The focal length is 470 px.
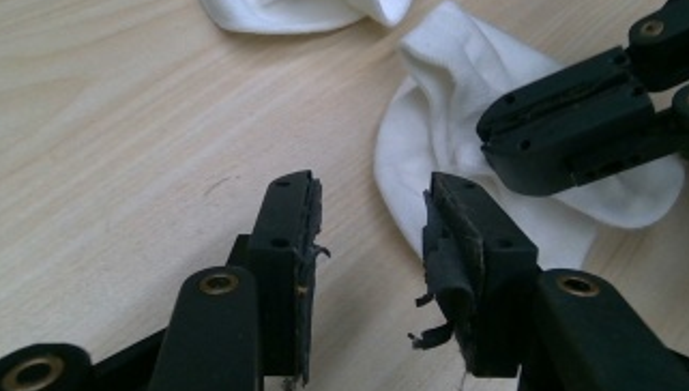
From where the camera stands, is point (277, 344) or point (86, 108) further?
point (86, 108)

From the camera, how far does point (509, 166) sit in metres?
0.13

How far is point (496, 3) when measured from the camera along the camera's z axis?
0.21 metres

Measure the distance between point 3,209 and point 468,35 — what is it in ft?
0.47

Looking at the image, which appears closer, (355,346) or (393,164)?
(355,346)

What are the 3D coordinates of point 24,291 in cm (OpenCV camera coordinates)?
(-8.1, 2.4, 11.6)

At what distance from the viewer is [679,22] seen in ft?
0.37

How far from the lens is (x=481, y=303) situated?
0.07 meters

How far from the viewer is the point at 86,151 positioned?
0.14 m

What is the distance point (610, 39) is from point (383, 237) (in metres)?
0.15

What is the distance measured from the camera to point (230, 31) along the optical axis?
0.541 feet

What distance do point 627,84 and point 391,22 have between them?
3.42 inches

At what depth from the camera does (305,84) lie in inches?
6.54

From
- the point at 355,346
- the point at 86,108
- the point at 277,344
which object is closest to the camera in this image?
the point at 277,344

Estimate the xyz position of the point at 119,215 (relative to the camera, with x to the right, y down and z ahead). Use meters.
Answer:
(-0.064, 0.006, 0.130)

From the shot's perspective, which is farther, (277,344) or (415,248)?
(415,248)

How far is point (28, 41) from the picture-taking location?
15.4 centimetres

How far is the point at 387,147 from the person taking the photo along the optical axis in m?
0.15

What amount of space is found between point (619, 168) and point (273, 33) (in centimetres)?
11.6

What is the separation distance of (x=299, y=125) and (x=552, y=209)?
0.291ft

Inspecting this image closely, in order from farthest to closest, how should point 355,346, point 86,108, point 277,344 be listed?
point 86,108, point 355,346, point 277,344

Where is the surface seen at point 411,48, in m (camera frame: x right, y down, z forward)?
(0.019, -0.043, 0.135)
